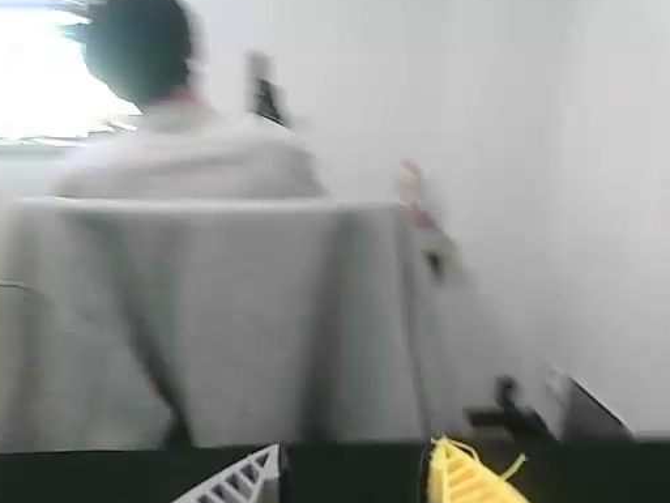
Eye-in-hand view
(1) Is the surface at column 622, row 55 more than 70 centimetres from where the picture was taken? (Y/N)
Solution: Y
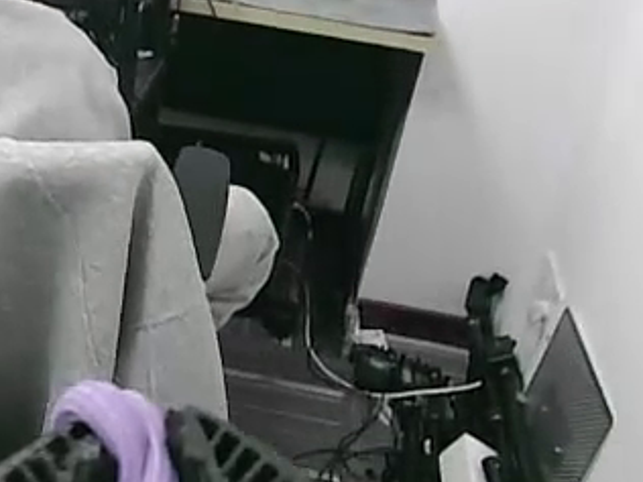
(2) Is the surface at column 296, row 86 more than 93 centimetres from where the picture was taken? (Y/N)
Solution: Y
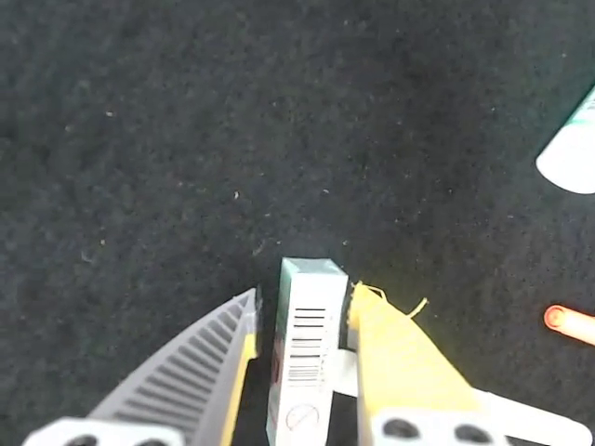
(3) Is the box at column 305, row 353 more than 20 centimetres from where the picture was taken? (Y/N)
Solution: N
